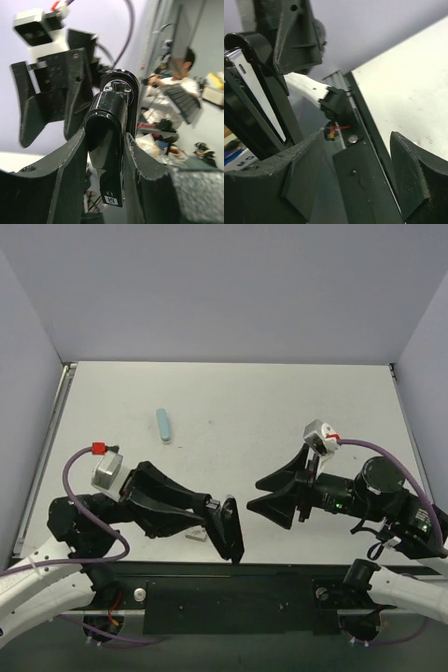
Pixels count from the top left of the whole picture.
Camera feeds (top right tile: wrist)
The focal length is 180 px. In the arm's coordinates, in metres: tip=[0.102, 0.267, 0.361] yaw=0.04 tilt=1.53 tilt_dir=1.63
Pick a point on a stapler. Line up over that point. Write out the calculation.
Stapler: pixel (249, 89)
Spot straight below the gripper: (424, 208)
Gap right in the picture ~ -0.064 m
Gap up in the picture ~ 0.024 m
Picture right, in the arm's axes = (cos(yaw), sin(yaw)) = (cos(0.04), sin(0.04)) = (0.999, 0.040)
Picture up, in the arm's axes = (-sin(yaw), cos(yaw)) = (-0.040, 0.999)
Move = gap right * picture right + gap up * picture up = -0.064 * (0.999, 0.040) + 0.024 * (-0.040, 0.999) = (-0.065, 0.021) m
Goal = tip + move = (0.102, 0.267) + (-0.065, 0.021) = (0.037, 0.288) m
Length of the move = sqrt((-0.065)**2 + 0.021**2) = 0.068 m
Lined up before moving (within 0.02 m)? 0.068 >= 0.02, so no
